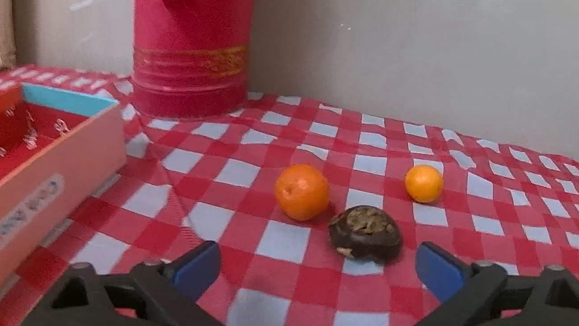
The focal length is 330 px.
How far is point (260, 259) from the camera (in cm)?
19.9
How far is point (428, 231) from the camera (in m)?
0.242
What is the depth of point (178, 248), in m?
0.192
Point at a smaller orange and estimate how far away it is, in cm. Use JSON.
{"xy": [423, 180], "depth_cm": 26.3}
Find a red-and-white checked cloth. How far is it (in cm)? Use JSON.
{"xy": [520, 209], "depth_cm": 28.7}
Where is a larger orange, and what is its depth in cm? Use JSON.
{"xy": [302, 186], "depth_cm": 21.9}
